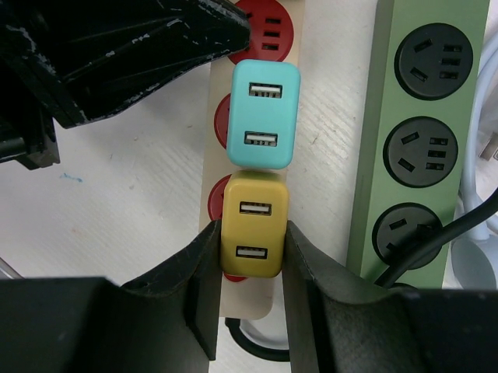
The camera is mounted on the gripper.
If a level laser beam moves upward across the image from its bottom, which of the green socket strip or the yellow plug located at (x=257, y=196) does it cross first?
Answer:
the yellow plug
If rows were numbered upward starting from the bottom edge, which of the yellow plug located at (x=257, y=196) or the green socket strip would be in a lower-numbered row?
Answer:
the yellow plug
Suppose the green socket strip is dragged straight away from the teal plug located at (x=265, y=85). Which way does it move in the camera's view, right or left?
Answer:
right
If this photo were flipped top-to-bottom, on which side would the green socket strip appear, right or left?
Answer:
right
